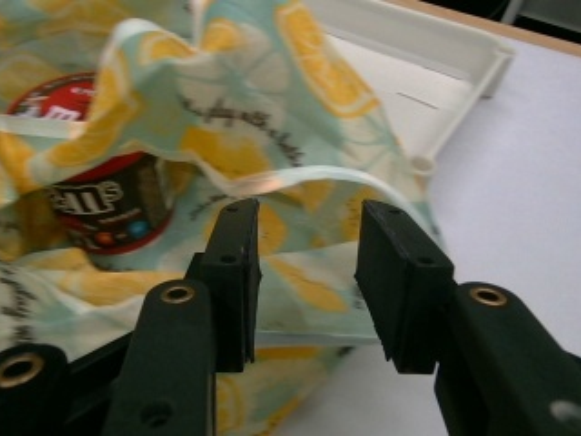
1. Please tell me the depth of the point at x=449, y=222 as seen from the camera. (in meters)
About 0.241 m.
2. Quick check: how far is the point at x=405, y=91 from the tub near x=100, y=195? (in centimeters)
25.4 cm
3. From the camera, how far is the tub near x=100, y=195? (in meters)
I'd estimate 0.176 m.
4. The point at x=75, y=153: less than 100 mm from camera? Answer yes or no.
No.
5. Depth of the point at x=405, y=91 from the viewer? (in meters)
Looks like 0.327 m.
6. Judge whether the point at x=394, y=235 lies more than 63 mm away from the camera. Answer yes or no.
Yes.
